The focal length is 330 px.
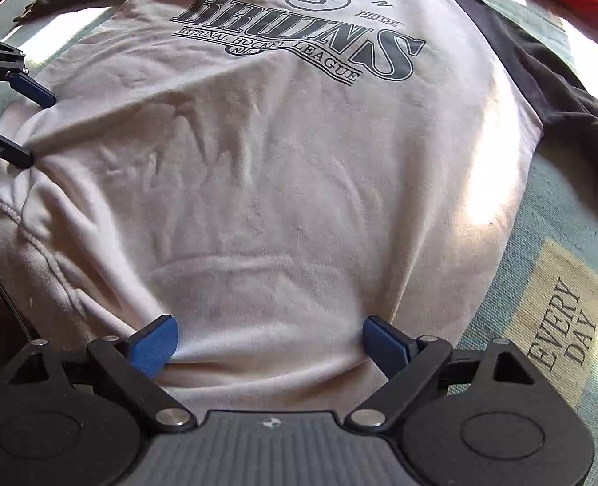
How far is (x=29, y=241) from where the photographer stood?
6.30 inches

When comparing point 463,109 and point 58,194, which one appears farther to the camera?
point 463,109

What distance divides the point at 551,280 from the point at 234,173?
0.198 metres

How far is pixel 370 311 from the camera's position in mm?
150

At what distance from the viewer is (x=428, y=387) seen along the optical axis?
0.071 meters

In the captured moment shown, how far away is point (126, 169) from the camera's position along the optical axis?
182mm

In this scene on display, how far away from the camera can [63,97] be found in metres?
0.221

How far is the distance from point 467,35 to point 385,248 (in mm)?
240

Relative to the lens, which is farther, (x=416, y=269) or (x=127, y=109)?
(x=127, y=109)

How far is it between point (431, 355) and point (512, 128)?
0.626 ft

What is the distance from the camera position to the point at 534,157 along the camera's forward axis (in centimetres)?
18.8

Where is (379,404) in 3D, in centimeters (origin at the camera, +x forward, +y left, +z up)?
(6.3, -1.8, -3.4)

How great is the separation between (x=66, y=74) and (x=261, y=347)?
315mm

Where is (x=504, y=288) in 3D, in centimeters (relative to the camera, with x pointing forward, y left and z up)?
(15.4, -11.2, -2.4)

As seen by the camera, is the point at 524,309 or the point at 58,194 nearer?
the point at 524,309

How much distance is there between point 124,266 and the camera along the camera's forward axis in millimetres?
161

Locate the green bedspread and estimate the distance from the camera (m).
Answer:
(549,224), 0.168 m

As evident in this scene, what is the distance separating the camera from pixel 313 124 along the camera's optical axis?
0.190 metres
